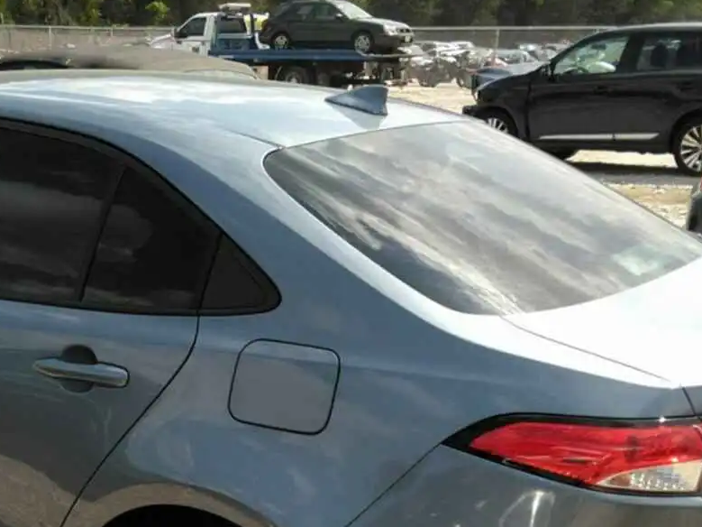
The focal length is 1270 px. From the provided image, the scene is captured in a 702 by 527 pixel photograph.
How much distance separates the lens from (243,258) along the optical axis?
9.32ft

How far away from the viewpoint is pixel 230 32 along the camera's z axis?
32.2 metres

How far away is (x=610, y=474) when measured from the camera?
2.46m

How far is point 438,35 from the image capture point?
59.5m

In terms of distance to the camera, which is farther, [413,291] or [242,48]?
[242,48]

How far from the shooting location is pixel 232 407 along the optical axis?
2.71m

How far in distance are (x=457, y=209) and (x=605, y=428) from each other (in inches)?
32.2

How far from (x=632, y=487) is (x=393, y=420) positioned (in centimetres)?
47

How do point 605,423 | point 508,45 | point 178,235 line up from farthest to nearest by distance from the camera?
point 508,45 > point 178,235 > point 605,423

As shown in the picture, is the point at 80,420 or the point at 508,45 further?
the point at 508,45

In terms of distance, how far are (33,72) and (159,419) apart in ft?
5.17

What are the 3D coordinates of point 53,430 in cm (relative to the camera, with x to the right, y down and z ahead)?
(-70, 39, 293)

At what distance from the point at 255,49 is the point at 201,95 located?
2549cm

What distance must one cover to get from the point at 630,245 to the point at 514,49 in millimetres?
50673

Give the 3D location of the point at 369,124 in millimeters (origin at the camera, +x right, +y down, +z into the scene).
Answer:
(41, -363, 3444)

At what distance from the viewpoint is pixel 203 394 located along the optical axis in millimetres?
2750

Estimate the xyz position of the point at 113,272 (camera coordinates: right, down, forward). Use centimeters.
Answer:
(-57, 2, 301)

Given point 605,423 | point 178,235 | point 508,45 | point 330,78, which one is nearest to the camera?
point 605,423

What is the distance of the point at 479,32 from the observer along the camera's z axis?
55203 mm

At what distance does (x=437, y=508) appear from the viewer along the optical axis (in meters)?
2.50

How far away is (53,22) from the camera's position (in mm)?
54071

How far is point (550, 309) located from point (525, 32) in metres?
55.1

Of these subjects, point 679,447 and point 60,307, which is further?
point 60,307
